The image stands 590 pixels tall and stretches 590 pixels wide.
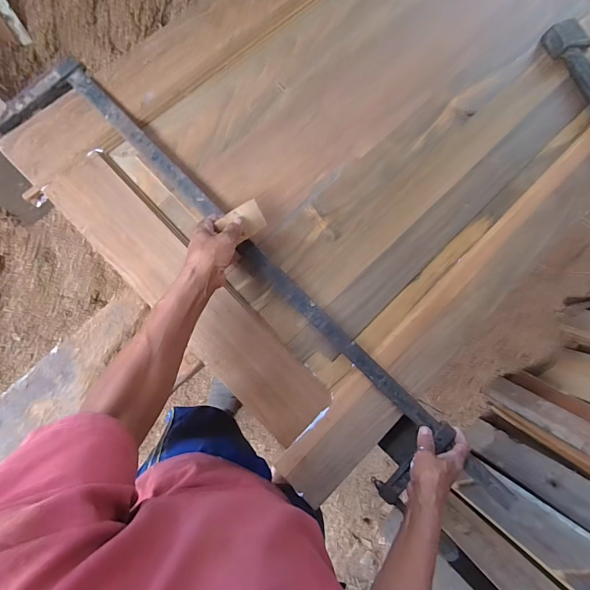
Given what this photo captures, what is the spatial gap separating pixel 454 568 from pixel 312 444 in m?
0.89

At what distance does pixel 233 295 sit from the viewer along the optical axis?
2.095 ft

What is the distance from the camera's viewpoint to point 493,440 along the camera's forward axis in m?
1.31

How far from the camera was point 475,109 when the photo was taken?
2.422 ft

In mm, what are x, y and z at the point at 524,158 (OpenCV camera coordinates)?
(458, -272, 736)

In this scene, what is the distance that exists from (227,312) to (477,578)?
1118mm

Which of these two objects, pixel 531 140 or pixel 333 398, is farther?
pixel 531 140

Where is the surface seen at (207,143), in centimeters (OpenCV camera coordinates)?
(-15.8, -27.2, 67.6)

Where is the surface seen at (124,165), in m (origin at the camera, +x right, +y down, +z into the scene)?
(-0.295, -0.224, 0.649)

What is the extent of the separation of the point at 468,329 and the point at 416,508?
30.9cm

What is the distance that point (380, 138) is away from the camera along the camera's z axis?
0.71 m

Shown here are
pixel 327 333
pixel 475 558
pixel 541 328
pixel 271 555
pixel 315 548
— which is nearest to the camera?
pixel 271 555

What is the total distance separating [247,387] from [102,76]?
0.59m

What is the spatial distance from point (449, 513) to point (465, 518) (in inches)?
2.62

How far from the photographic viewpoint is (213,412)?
0.90m

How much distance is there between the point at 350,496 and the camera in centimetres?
134.0

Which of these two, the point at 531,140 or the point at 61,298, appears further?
the point at 61,298

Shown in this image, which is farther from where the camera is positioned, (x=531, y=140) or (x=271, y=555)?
(x=531, y=140)

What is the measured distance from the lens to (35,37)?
855mm

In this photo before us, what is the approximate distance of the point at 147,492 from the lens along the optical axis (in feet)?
1.70

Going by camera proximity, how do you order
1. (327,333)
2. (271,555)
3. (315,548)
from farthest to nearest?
(327,333) → (315,548) → (271,555)

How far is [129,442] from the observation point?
1.227 feet

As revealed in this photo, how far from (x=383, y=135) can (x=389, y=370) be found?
1.463 feet
